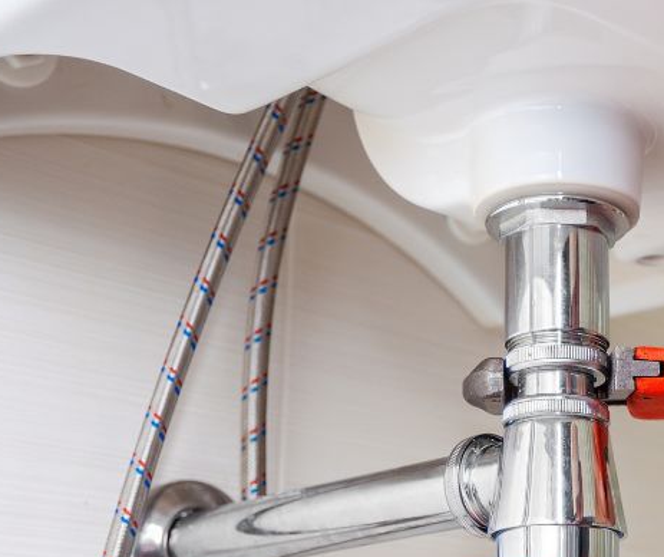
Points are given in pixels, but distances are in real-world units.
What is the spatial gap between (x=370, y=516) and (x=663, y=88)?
189 mm

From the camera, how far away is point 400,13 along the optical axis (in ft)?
1.18

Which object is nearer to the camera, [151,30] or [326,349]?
[151,30]

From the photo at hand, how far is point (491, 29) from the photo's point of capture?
1.23ft

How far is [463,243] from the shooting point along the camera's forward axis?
2.24ft

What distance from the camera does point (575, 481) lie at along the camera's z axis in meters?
0.38

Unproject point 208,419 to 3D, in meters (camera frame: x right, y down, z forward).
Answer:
(-0.06, 0.07, 0.59)

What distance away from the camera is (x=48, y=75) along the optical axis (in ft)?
1.77

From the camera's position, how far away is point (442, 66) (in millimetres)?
399

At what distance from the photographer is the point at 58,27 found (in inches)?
15.6

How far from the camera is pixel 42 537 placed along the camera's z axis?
0.53 m

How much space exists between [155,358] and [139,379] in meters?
0.01

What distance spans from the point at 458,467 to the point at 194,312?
0.46ft

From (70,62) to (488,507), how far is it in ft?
0.93

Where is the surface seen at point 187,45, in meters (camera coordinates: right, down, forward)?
(-0.04, -0.07, 0.39)

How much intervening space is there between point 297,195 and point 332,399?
0.11 m

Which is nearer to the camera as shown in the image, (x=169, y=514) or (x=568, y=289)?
(x=568, y=289)

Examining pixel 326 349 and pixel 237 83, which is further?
pixel 326 349

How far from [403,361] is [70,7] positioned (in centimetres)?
34

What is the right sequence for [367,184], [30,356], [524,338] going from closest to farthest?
[524,338] → [30,356] → [367,184]

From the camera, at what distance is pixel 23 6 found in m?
0.39

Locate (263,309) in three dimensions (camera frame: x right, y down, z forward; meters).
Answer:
(-0.03, 0.01, 0.56)

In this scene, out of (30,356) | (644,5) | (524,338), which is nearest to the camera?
(644,5)
